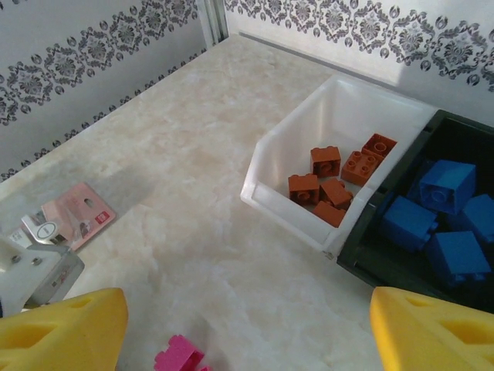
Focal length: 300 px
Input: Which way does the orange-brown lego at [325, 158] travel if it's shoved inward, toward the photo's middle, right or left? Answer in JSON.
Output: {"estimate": "left"}
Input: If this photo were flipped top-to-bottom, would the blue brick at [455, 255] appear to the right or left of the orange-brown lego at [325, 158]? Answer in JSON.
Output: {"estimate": "right"}
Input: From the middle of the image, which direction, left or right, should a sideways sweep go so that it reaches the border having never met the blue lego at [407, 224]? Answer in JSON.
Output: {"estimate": "left"}
